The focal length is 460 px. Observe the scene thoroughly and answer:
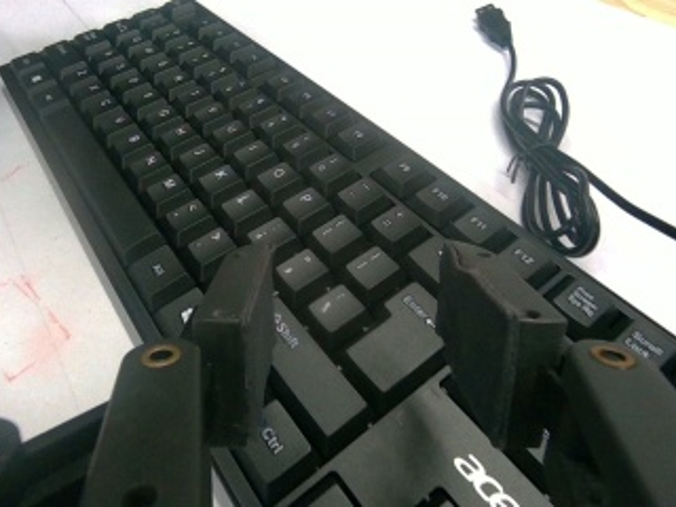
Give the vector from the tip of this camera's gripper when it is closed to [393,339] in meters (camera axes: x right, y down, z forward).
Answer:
(0.013, 0.019, 0.024)

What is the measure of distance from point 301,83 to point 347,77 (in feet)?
0.177

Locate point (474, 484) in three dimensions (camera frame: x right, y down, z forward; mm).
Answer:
(34, 58, 116)

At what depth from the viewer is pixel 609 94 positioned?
25.5 cm

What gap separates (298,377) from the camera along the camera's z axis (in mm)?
130

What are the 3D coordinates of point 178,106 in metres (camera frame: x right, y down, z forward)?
(-0.078, -0.071, 0.219)

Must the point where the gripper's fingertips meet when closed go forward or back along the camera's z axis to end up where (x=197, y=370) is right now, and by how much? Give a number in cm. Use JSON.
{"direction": "back", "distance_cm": 4.8}

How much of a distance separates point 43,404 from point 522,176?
0.211 meters

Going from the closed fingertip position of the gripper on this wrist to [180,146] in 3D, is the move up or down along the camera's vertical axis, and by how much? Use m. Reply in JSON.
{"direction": "up", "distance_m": 0.053}

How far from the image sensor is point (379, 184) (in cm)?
18.5

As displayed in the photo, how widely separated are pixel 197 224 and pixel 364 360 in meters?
0.080

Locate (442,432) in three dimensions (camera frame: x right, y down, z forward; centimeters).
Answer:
(2.8, 4.8, 12.4)

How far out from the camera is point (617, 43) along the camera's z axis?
290 mm

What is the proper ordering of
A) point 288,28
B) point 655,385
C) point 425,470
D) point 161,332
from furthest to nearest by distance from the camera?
point 288,28, point 161,332, point 425,470, point 655,385

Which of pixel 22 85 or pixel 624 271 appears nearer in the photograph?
pixel 624 271

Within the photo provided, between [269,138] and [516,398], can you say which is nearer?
[516,398]

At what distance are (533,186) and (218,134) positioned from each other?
0.139 meters

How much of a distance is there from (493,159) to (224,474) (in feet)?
0.585

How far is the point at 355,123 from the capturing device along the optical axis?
20.4 centimetres

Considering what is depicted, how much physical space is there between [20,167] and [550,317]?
0.247 metres

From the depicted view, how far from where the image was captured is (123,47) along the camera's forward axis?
257 millimetres

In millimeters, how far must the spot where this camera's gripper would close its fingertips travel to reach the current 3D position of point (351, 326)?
33

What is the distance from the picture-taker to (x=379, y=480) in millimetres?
117

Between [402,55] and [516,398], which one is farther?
[402,55]

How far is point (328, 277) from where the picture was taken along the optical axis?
15.2 centimetres

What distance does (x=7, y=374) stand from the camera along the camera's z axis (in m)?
0.151

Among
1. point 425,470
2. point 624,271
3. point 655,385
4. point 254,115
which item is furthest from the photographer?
point 254,115
